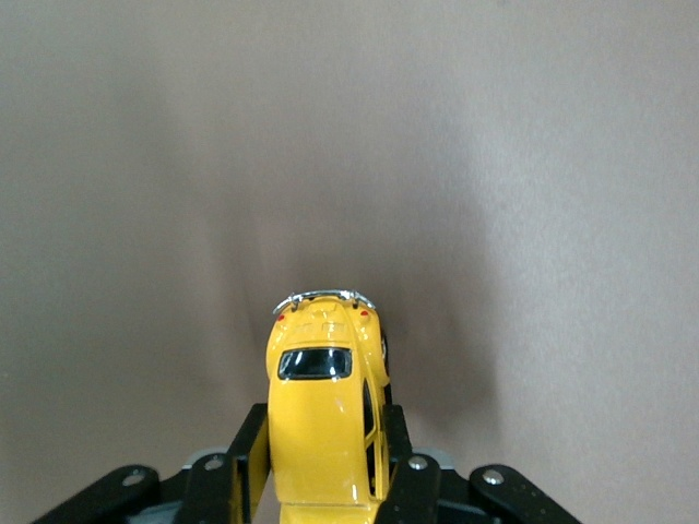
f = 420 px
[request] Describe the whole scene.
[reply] A yellow toy car with dark windows and a silver bumper sits between two black gripper fingers at the bottom of the view. Behind it is a plain, smooth grey surface with soft shadows and faint reflections. Nothing else is on the surface.
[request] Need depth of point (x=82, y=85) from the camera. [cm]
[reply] 18.9
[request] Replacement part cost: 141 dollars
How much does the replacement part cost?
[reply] The replacement part costs 141 dollars.
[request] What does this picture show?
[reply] A robot gripper with black fingers is holding a yellow toy car over a plain grey surface.
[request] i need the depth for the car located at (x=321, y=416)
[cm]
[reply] 13.6
